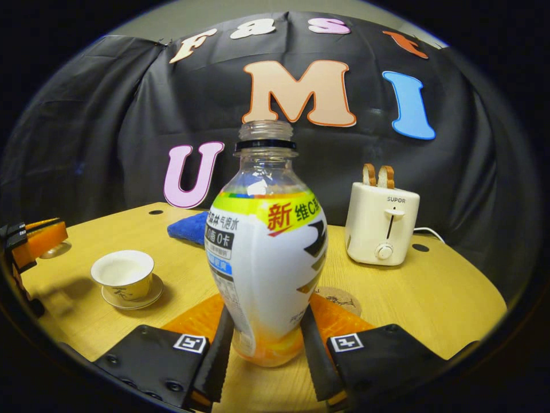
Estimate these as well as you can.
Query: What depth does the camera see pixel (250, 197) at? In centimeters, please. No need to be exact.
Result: 7 centimeters.
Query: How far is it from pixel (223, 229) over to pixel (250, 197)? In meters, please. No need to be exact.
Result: 0.02 meters.
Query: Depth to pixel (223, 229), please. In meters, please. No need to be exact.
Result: 0.07 meters.
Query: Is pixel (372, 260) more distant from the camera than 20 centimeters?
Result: Yes.
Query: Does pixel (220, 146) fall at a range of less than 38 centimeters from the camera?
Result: No.
